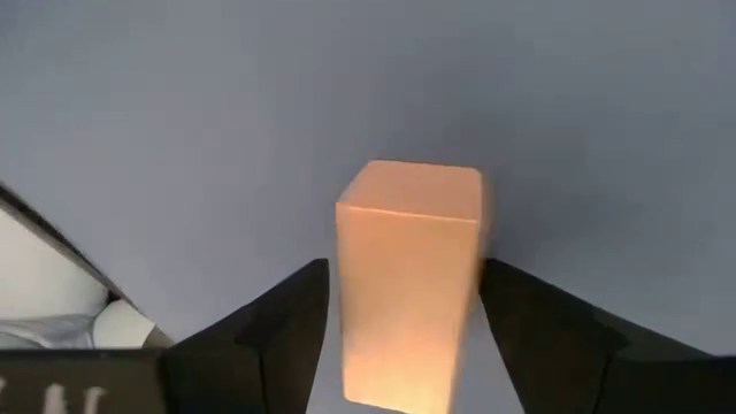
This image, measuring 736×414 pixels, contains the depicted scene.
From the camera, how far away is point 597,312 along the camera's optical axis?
7.0 centimetres

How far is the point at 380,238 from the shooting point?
8.5 centimetres

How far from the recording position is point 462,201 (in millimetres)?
85

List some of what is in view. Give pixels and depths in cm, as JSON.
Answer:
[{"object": "upright salmon-orange block", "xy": [411, 282], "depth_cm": 8.8}]

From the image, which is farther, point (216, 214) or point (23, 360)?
point (216, 214)

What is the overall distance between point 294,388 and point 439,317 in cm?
3.8

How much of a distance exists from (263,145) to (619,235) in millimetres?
101

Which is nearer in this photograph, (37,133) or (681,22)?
(681,22)

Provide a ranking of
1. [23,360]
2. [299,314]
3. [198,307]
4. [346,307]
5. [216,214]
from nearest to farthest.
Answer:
[23,360], [299,314], [346,307], [216,214], [198,307]

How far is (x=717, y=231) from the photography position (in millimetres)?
90

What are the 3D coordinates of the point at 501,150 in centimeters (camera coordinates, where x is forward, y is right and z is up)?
(9.4, 3.4, 1.5)

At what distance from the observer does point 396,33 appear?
0.09m

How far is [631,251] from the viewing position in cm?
9.8

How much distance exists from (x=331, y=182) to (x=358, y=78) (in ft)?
0.10

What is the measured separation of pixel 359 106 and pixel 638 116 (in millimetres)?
66

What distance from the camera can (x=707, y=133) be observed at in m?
0.08

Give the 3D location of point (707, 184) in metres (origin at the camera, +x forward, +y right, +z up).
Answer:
(0.086, 0.079, 0.006)

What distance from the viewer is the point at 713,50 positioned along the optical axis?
0.247 ft
